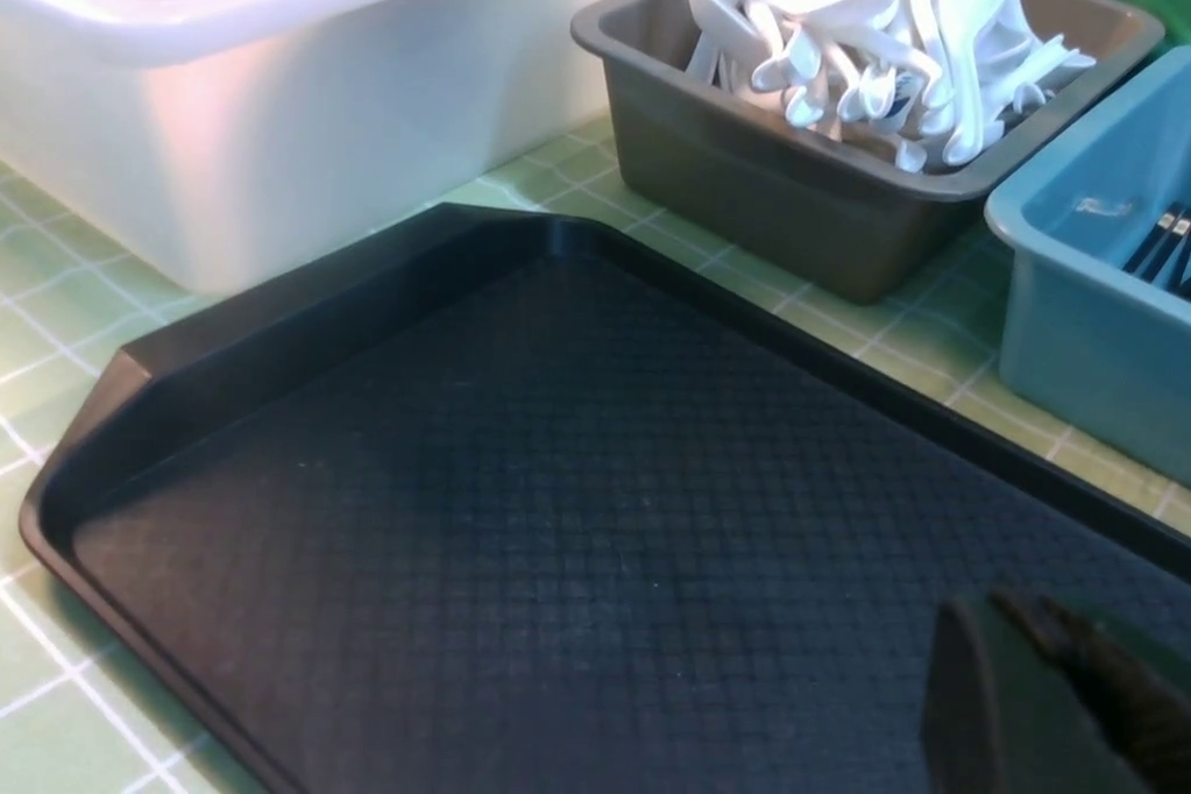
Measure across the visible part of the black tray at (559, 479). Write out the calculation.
Actual size: about 40.6 cm
Opposite edges: (25, 499), (1114, 499)
Size in pixels = 1114 - 25 = 1089 px
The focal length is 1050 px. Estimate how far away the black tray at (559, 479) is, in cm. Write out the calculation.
Depth = focal length * actual size / size in pixels = 1050 * 40.6 / 1089 = 39.1 cm
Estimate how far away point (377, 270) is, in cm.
46.4
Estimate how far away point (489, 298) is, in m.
0.501
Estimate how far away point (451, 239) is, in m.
0.489
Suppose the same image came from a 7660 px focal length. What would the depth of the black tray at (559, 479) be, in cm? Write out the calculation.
Depth = focal length * actual size / size in pixels = 7660 * 40.6 / 1089 = 285.6 cm
